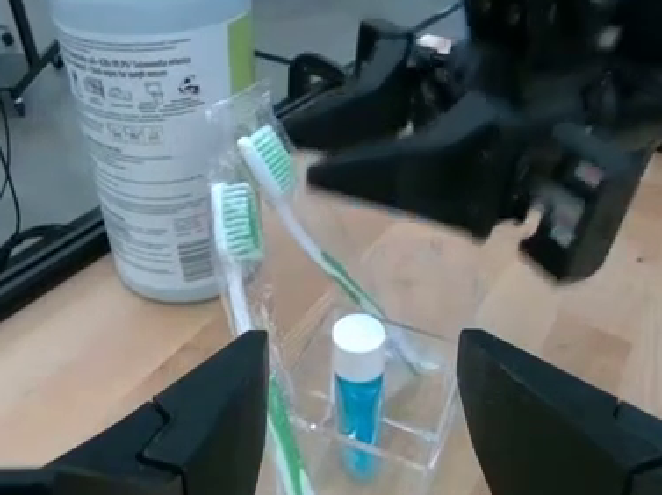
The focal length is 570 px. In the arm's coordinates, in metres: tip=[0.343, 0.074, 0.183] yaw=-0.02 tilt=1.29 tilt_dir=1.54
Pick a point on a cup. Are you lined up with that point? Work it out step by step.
Cup: pixel (418, 457)
Spot straight below the gripper: below the image
Offset right in the image ~ 0.053 m
Offset up in the image ~ 0.099 m
Image right, in the arm's axes = (cos(yaw), sin(yaw)) = (cos(-0.02), sin(-0.02)) = (1.000, -0.020)
Image up, in the arm's axes = (-sin(yaw), cos(yaw)) = (0.020, 1.000)
Move = offset right * image right + offset up * image up = 0.053 * (1.000, -0.020) + 0.099 * (0.020, 1.000) = (0.055, 0.098) m
New position = tip + move = (0.343, 0.074) + (0.055, 0.098) = (0.398, 0.172) m
Length of the move = sqrt(0.055**2 + 0.098**2) = 0.112 m
Lined up (within 0.02 m)? 0.112 >= 0.02, so no
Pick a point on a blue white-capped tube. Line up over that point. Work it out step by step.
Blue white-capped tube: pixel (357, 388)
Spot straight below the gripper: below the image
Offset right in the image ~ 0.014 m
Offset up in the image ~ 0.084 m
Image right, in the arm's axes = (cos(yaw), sin(yaw)) = (cos(-0.02), sin(-0.02)) = (1.000, -0.020)
Image up, in the arm's axes = (-sin(yaw), cos(yaw)) = (0.020, 1.000)
Move = offset right * image right + offset up * image up = 0.014 * (1.000, -0.020) + 0.084 * (0.020, 1.000) = (0.016, 0.084) m
New position = tip + move = (0.343, 0.074) + (0.016, 0.084) = (0.359, 0.158) m
Length of the move = sqrt(0.016**2 + 0.084**2) = 0.086 m
Lined up to begin with (within 0.02 m)? 0.086 >= 0.02, so no
